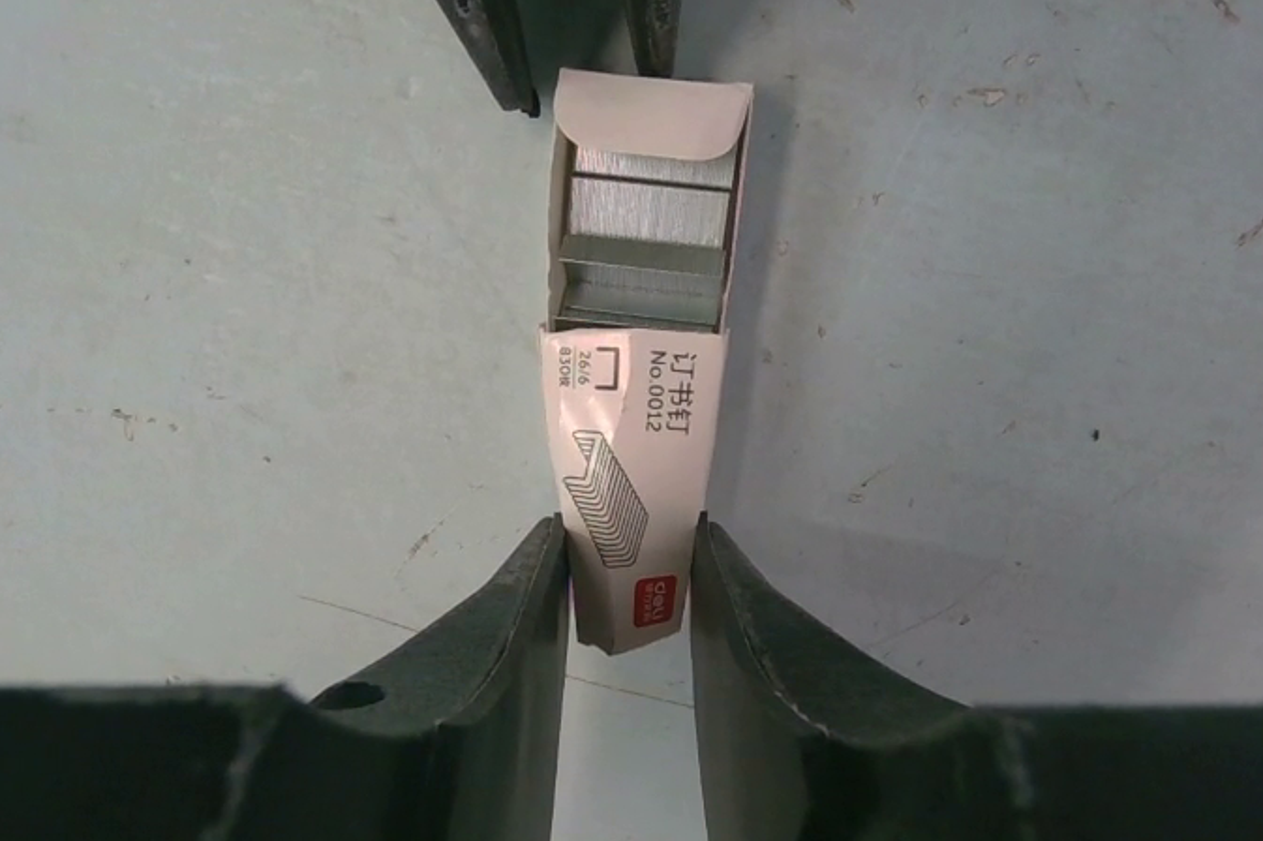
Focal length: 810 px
Before the grasp: does the cardboard box fit within a 5cm grip aperture?
Yes.
The cardboard box length?
About 9.1cm.
